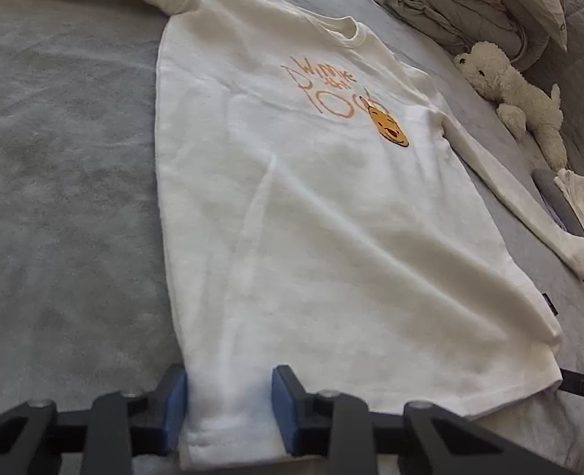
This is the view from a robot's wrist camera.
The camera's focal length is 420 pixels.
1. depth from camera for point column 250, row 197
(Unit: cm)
22.9 cm
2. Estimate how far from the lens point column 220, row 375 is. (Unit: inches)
6.3 in
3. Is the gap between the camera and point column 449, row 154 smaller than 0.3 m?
no
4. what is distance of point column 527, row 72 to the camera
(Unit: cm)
99.1 cm
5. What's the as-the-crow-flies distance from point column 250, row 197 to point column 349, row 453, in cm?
17.0 cm
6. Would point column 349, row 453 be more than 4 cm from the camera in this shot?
yes
